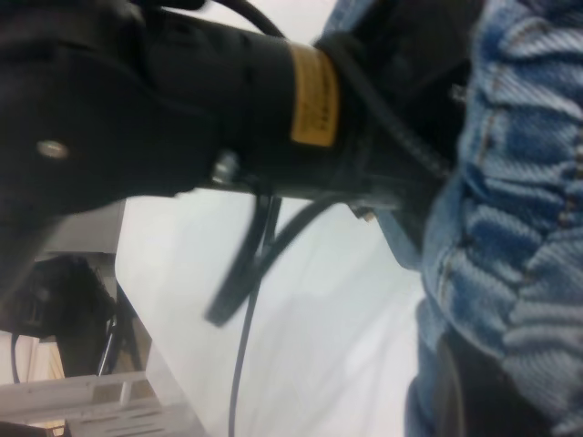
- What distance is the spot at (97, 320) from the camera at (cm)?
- 286.3 cm
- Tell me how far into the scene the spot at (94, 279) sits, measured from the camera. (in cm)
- 292.3 cm
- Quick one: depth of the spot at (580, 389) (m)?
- 0.098 m
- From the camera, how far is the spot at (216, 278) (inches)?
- 24.3 in
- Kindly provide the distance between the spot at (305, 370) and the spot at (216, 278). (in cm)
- 18.8 cm
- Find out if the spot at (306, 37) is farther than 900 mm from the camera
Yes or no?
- no
